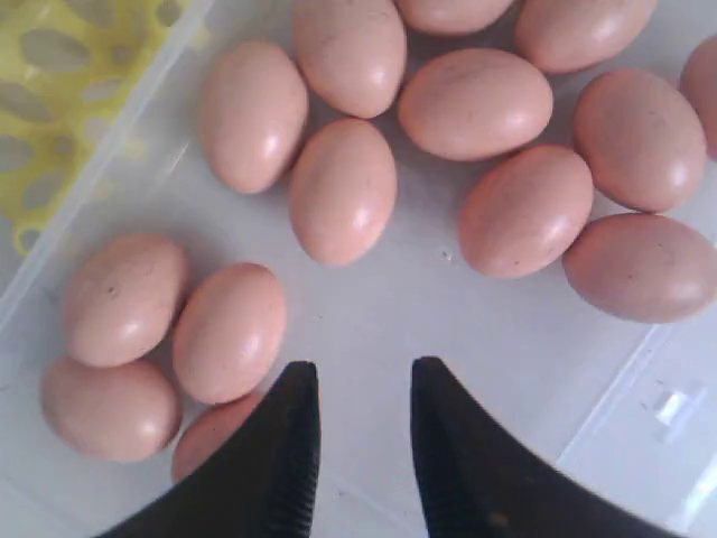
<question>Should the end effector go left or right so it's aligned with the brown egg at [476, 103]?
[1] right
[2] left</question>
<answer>[1]</answer>
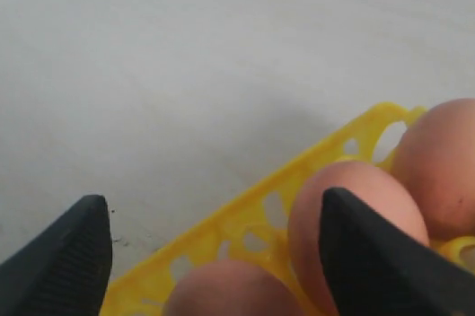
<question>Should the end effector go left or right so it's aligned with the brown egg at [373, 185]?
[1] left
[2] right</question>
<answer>[2]</answer>
